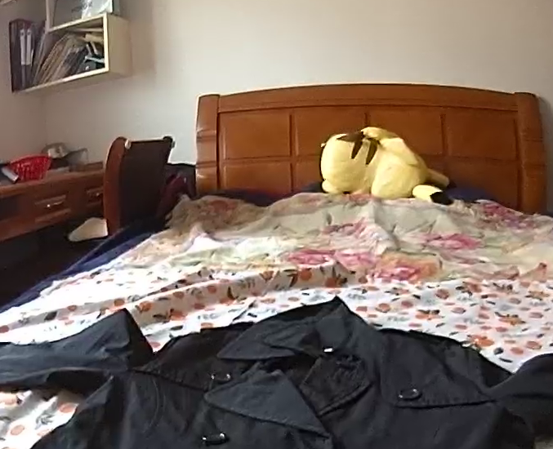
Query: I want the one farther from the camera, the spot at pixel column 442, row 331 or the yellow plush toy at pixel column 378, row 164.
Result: Looks like the yellow plush toy at pixel column 378, row 164.
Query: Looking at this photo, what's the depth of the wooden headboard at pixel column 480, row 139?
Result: The camera is 1.86 m from the wooden headboard at pixel column 480, row 139.
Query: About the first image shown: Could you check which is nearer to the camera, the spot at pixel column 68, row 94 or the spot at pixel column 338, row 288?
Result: The spot at pixel column 338, row 288, I think.
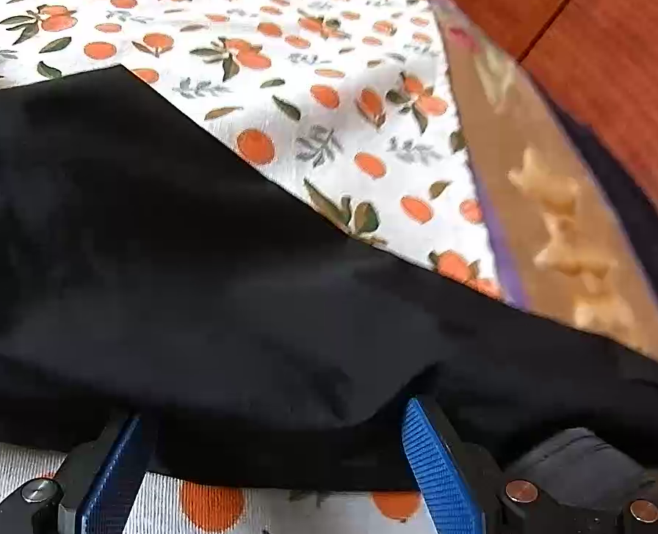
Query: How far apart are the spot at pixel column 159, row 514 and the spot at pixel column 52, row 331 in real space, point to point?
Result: Close to 0.06 m.
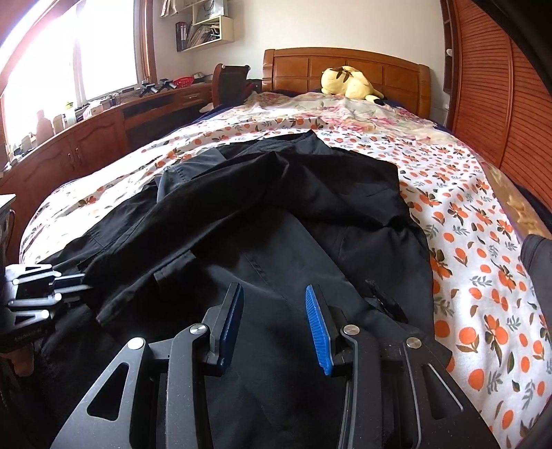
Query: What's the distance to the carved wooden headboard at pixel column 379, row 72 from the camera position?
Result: The depth is 1.12 m.
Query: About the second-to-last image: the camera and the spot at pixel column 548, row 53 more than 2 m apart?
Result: No
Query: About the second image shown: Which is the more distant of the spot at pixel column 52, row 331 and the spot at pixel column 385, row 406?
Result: The spot at pixel column 385, row 406 is deeper.
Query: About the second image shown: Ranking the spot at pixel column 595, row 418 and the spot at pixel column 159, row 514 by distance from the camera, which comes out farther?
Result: Probably the spot at pixel column 595, row 418.
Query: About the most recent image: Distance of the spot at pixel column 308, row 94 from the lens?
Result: 1.23 m or so.
